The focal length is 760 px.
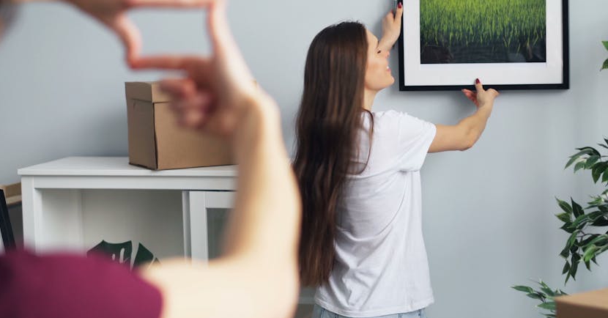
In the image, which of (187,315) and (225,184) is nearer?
(187,315)

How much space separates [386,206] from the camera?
6.81 feet

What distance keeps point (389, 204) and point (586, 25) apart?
36.8 inches

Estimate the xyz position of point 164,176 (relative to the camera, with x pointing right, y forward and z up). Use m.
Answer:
(-0.43, 2.31, -0.05)

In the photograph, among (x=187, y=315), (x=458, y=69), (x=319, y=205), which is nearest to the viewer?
(x=187, y=315)

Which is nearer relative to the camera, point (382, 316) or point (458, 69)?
point (382, 316)

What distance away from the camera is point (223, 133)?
0.67 m

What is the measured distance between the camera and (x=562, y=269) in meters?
2.52

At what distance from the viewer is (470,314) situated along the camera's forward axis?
8.49 ft

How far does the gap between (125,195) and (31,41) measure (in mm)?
659

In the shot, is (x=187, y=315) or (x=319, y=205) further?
(x=319, y=205)

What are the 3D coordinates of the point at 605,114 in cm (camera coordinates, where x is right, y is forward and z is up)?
(98, 244, 14)

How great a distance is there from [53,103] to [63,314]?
2376mm

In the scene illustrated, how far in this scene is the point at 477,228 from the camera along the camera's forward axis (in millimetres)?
2555

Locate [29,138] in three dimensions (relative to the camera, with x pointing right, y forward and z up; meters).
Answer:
(-1.01, 2.78, 0.07)

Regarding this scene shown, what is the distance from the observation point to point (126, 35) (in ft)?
2.11

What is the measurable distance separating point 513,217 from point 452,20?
686mm

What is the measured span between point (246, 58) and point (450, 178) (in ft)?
2.66

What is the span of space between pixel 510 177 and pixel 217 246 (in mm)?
988

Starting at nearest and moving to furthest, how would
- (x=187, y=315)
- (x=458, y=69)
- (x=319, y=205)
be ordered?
(x=187, y=315) → (x=319, y=205) → (x=458, y=69)

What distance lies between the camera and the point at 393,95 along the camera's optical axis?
255 cm

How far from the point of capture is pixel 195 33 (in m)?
2.65

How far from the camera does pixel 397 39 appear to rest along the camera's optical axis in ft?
8.11
